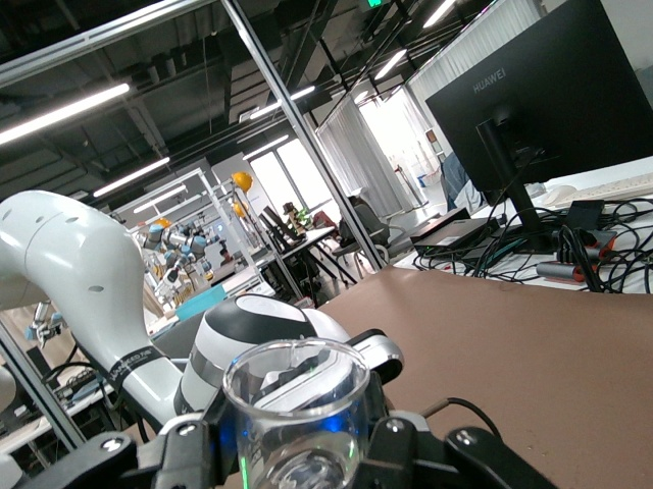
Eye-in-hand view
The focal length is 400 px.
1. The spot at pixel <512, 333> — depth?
65.5 centimetres.
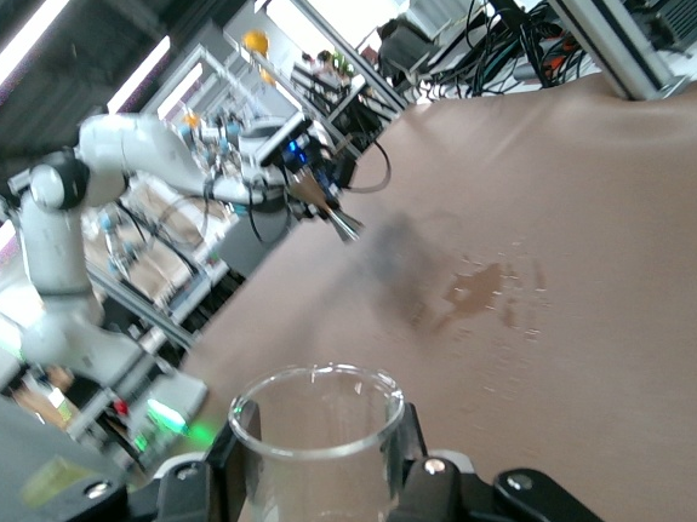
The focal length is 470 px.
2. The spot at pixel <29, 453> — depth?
164.6 centimetres.
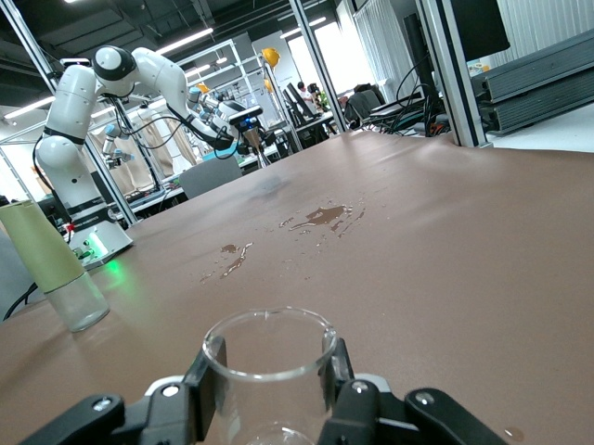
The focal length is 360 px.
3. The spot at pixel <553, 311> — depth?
25.0 centimetres.
